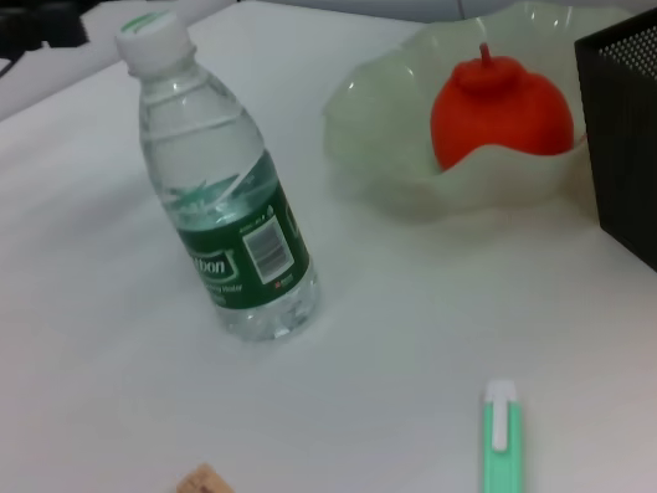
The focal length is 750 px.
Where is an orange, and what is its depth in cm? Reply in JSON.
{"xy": [503, 114], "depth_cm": 43.2}
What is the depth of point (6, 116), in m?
0.875
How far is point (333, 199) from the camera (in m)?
0.508
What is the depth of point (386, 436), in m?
0.330
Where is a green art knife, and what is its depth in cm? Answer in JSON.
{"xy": [499, 443], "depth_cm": 30.0}
